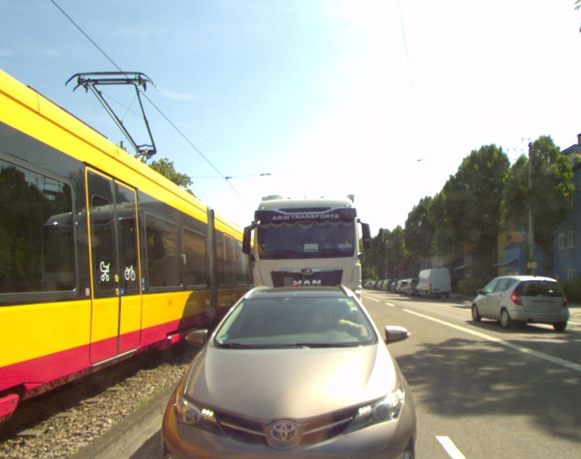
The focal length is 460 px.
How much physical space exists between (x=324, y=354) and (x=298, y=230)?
649cm

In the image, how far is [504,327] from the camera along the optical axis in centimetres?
1445

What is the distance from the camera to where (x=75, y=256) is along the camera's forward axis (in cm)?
627

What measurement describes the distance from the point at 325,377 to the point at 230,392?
733 mm

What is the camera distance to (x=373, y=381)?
3087mm

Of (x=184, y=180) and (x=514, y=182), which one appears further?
(x=184, y=180)

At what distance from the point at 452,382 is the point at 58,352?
537 cm

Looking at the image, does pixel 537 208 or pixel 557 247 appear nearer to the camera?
pixel 537 208

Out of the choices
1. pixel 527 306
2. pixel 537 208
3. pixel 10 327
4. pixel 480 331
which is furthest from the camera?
pixel 537 208

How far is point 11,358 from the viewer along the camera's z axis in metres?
4.13

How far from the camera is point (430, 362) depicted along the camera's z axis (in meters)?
8.48

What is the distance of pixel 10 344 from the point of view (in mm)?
4099

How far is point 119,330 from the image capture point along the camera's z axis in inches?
247

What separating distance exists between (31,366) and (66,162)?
2.22 meters

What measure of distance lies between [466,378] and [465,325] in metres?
8.57

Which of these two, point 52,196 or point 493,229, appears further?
point 493,229

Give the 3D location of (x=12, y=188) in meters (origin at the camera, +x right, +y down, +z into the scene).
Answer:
(-2.46, -0.34, 4.36)

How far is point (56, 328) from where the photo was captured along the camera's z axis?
4.81m

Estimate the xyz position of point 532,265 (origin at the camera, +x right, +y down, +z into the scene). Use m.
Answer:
(16.34, 2.44, 29.95)

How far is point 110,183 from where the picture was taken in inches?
252

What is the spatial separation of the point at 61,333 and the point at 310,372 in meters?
2.98

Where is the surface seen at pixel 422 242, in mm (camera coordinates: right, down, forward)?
(18259, 1916, 62207)

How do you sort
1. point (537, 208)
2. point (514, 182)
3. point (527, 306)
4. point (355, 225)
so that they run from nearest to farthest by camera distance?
1. point (355, 225)
2. point (527, 306)
3. point (537, 208)
4. point (514, 182)
